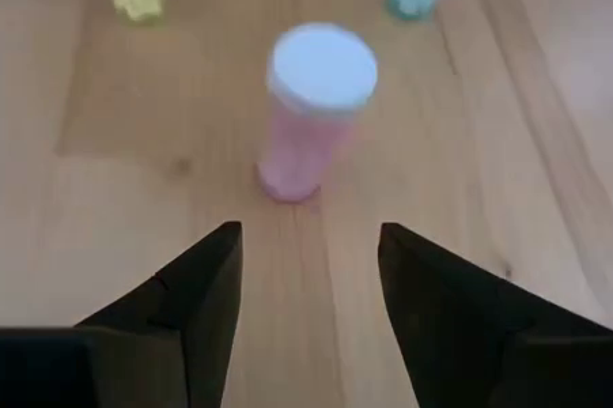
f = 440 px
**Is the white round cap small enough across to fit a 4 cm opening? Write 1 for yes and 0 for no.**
1

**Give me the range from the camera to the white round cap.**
10.8 cm

